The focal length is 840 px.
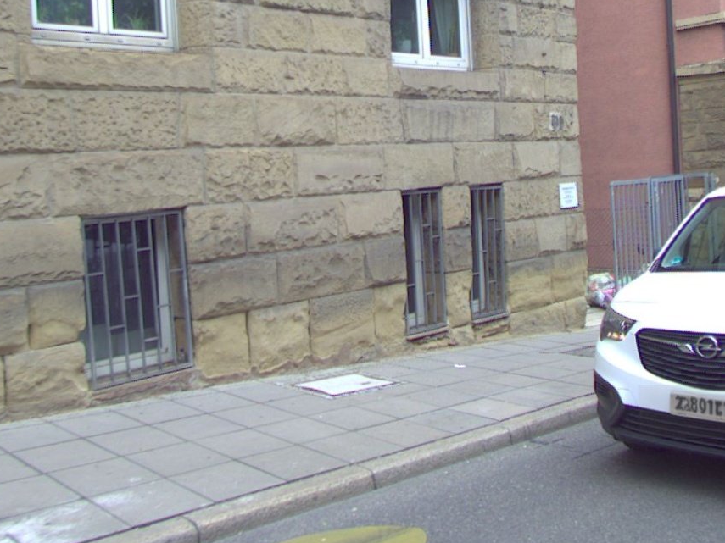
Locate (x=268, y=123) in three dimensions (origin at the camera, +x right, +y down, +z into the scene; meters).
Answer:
(-0.85, -1.28, 7.46)

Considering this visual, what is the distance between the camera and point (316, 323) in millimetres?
7990

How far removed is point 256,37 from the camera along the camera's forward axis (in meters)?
7.34

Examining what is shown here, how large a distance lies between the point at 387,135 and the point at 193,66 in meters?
2.47

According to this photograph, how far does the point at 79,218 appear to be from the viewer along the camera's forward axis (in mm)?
6174

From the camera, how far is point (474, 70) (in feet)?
31.6

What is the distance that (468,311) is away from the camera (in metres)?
9.68

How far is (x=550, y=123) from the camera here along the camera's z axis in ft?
35.1

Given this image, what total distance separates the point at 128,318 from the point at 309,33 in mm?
3050

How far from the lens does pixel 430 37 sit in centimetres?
1125

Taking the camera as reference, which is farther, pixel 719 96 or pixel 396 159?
pixel 719 96

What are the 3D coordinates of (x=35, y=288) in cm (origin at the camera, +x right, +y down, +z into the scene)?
(-238, 13, 595)

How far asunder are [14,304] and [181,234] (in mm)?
1563

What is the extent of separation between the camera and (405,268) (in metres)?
8.81

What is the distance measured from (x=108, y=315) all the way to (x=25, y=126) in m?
1.75

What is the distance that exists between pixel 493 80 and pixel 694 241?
4.03 meters

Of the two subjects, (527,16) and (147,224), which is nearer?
(147,224)

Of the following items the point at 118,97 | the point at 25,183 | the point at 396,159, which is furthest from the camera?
the point at 396,159

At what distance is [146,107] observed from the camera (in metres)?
6.56

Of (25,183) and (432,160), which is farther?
(432,160)

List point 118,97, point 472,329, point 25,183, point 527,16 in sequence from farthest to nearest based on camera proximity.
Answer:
point 527,16 → point 472,329 → point 118,97 → point 25,183

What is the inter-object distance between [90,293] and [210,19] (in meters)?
2.45

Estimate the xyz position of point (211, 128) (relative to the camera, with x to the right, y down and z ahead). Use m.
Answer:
(-1.29, -1.17, 7.02)
